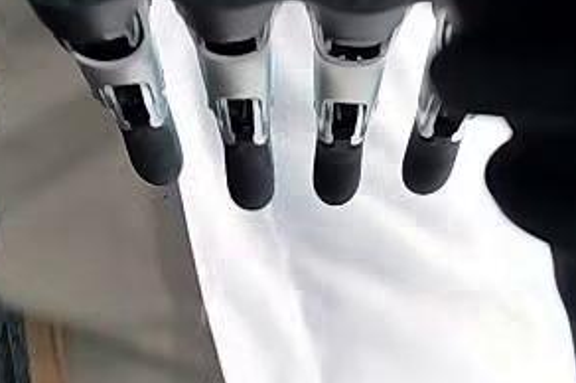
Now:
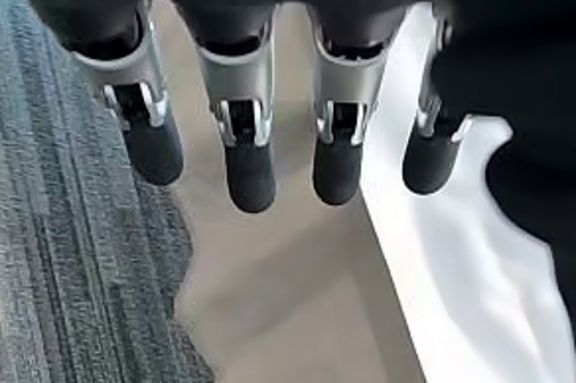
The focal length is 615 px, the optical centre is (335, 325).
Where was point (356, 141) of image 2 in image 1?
on the gripper
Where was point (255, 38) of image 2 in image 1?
on the gripper
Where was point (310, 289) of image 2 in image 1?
[103, 135]
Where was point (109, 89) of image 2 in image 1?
on the gripper
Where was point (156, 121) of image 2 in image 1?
on the gripper
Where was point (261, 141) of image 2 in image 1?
on the gripper
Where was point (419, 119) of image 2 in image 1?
on the gripper
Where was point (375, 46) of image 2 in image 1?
on the gripper
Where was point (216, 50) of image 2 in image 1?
on the gripper
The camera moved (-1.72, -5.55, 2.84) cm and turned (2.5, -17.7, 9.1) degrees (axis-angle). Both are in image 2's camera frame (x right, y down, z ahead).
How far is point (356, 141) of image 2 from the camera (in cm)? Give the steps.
In image 1: it moves with the camera, so can't triangulate
Depth by eye ≈ 16.2 cm
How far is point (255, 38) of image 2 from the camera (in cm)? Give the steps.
In image 1: it moves with the camera, so can't triangulate
Depth by eye ≈ 13.3 cm
